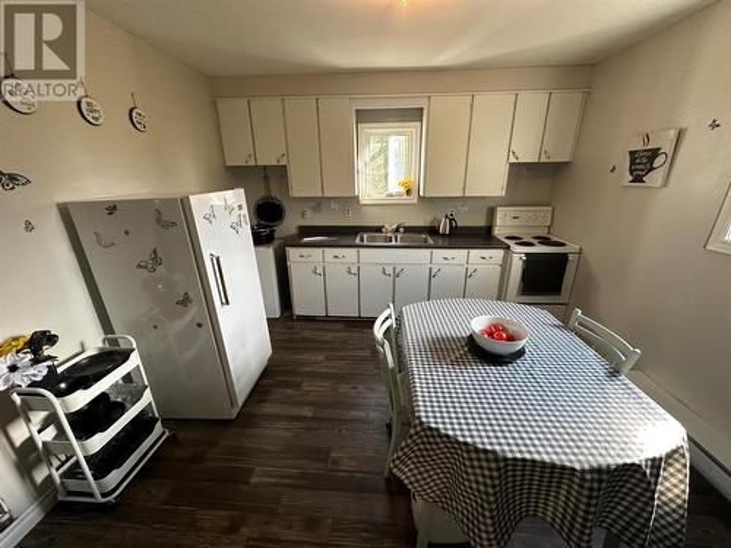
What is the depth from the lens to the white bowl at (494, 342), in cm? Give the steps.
Edge pixels: (469, 327), (527, 338)
True size parallel to the image plane ≈ 27.0 cm
Apparent size = √((527 − 469)² + (338 − 327)²) = 59 px
Focal length ≈ 290 px
Depth = focal length × true size ÷ apparent size = 290 × 27.0 ÷ 59 = 132.7 cm
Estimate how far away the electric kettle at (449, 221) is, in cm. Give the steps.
Edge pixels: (448, 212), (448, 234)
True size parallel to the image plane ≈ 25.2 cm
Apparent size = 234 − 212 = 22 px
Depth = focal length × true size ÷ apparent size = 290 × 25.2 ÷ 22 = 332.2 cm
